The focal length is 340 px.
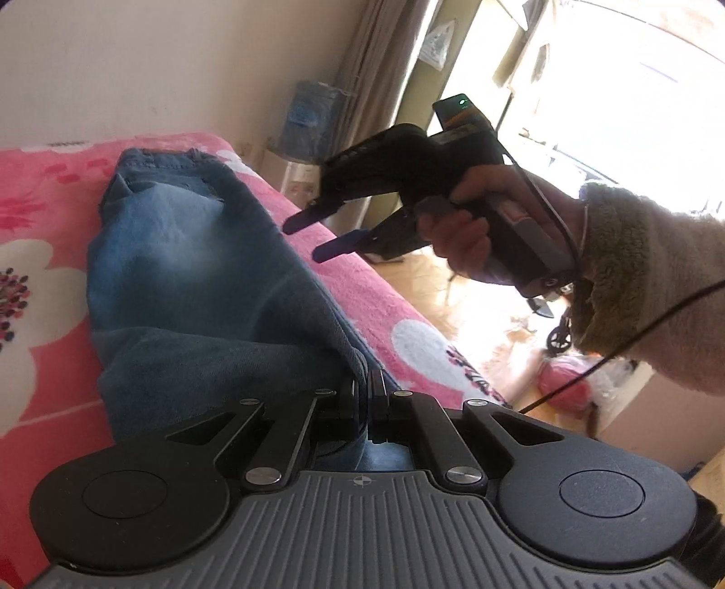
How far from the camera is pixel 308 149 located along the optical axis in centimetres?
141.5

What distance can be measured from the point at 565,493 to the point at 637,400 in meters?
1.11

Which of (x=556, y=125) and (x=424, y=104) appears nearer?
(x=424, y=104)

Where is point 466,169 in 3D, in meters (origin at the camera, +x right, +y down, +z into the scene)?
(0.079, -0.101, 0.239)

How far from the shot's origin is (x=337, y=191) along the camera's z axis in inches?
10.21

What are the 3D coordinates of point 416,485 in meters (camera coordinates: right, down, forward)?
(0.010, 0.035, 0.058)

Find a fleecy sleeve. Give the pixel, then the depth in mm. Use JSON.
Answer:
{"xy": [653, 290], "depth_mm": 182}

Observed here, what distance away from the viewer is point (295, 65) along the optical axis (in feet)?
4.07

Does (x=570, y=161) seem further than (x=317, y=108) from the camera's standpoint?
Yes

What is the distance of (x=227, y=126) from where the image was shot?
125.4 cm

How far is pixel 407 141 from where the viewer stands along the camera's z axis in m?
0.23

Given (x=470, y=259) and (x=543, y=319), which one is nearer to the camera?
(x=470, y=259)

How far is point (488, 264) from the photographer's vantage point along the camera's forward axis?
0.23 metres

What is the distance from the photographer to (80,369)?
157 millimetres

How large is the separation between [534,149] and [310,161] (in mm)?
1672

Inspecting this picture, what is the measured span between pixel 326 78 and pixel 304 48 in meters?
0.20

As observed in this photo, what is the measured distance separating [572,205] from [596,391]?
1147 millimetres

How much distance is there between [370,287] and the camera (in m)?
0.36
